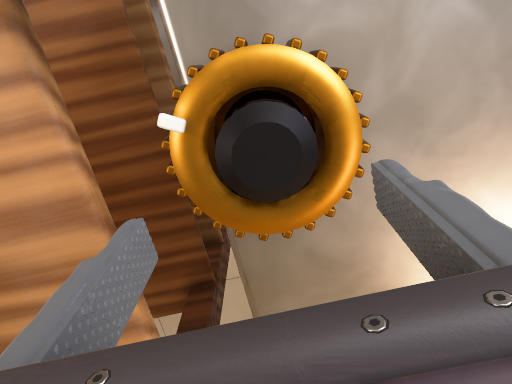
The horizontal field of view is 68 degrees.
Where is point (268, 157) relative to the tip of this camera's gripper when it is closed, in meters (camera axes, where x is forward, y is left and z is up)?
(0.006, -0.004, 0.027)

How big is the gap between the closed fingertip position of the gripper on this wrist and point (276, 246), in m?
0.181

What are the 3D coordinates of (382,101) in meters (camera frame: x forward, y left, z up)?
(0.316, -0.105, 0.075)

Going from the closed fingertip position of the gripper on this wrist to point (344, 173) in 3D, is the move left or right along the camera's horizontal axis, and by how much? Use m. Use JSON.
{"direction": "right", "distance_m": 0.048}

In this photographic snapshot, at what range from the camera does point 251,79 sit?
199 mm

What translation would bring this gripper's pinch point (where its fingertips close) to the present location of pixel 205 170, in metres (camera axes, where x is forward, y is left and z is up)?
(0.030, 0.030, 0.022)

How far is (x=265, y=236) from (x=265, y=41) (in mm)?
110

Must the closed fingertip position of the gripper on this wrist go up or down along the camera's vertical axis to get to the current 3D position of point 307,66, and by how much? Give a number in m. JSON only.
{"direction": "up", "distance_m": 0.075}

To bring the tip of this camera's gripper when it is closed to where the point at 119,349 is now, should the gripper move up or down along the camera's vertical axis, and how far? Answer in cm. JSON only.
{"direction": "down", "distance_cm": 2.1}

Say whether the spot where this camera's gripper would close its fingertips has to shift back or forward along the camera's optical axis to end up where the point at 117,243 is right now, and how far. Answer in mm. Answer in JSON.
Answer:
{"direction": "back", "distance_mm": 24}

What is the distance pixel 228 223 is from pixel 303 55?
0.103 m

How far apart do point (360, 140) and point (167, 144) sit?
107 millimetres

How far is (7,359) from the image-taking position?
10.1 centimetres

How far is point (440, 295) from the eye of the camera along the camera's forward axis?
0.068 meters

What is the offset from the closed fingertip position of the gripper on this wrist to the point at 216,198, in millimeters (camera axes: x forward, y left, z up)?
(35, 25, 6)

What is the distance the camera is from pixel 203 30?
29.9cm

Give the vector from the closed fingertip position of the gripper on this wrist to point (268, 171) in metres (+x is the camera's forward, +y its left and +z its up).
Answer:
(0.008, -0.004, 0.021)

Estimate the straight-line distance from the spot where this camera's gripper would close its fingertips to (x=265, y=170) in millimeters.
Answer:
23

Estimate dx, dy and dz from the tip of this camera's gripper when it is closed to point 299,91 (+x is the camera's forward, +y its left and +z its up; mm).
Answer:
(17, -21, 63)

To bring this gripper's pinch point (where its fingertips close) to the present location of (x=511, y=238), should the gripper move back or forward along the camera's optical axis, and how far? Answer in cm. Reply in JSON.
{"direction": "back", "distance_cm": 9.0}
